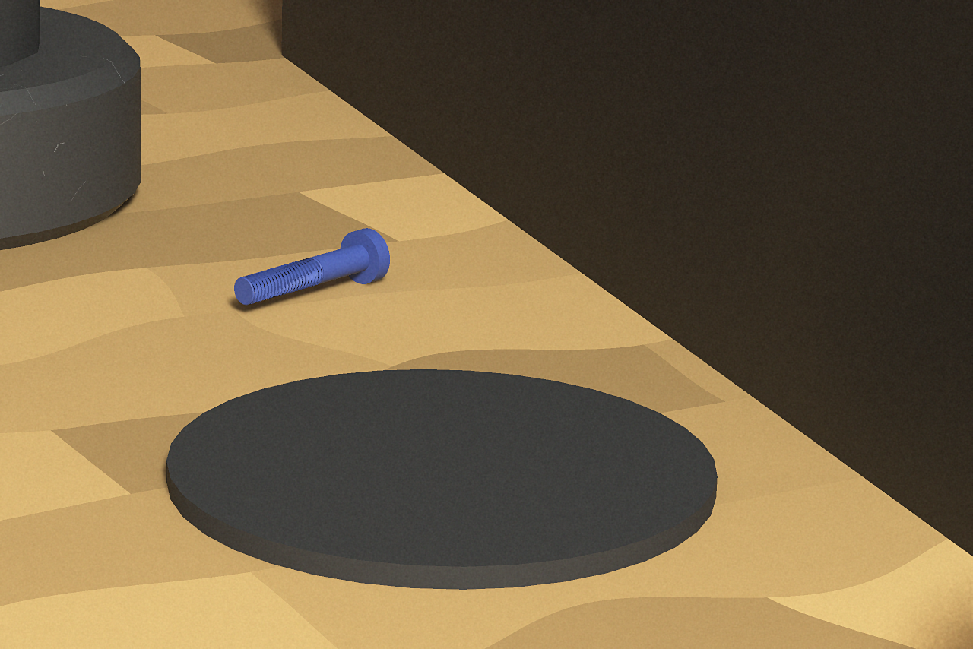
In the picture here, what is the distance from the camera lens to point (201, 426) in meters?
0.562

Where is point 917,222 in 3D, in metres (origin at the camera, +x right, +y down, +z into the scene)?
(0.074, -0.017, 0.533)

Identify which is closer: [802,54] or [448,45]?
[802,54]

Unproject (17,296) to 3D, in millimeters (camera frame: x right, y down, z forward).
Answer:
(-96, -6, 643)

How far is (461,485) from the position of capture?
539 millimetres

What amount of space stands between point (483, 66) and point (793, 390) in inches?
6.28

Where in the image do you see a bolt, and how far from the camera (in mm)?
(350,261), 651 mm

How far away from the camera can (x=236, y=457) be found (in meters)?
0.548

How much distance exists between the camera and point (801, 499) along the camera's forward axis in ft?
1.800

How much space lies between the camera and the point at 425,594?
0.504m

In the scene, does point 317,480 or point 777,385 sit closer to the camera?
point 317,480

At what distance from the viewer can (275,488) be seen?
1.755 feet

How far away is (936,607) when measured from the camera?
505 millimetres

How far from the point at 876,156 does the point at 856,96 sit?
0.040 ft

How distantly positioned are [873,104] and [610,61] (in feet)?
0.367

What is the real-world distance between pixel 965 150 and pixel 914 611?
0.252 feet

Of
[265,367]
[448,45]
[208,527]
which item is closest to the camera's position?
[208,527]

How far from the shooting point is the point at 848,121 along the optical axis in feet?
1.815
